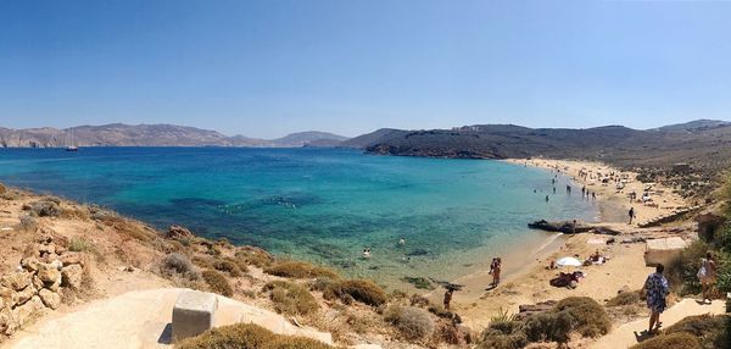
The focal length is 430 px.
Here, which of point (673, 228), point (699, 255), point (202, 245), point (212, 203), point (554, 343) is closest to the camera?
point (554, 343)

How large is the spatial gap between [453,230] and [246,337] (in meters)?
28.7

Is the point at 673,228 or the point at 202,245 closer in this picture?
the point at 202,245

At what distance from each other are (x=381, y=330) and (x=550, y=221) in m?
30.7

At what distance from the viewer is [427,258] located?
26594 millimetres

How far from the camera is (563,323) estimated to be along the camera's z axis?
10844 mm

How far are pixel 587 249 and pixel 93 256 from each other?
26727 mm

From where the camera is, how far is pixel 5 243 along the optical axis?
443 inches

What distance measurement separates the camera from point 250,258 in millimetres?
19219

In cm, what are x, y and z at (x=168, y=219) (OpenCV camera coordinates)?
(-1636, 370, 3606)

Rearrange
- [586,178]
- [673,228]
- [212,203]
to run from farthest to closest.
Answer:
[586,178] > [212,203] > [673,228]

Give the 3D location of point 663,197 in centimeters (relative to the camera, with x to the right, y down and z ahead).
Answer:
(3371, 255, 4906)

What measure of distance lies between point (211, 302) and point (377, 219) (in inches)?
1216

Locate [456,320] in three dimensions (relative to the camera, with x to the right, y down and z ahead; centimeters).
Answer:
(302, 484, 1441)

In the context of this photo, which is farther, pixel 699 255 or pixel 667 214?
pixel 667 214

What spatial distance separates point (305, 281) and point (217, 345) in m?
8.35

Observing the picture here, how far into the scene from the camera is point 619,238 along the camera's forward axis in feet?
95.8

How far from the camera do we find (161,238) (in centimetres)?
2044

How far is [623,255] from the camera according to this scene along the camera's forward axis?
81.4 feet

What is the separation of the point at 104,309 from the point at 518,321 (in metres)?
10.5

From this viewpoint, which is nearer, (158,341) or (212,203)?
(158,341)

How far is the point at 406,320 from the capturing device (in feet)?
39.5

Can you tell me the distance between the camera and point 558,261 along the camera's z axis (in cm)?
2195
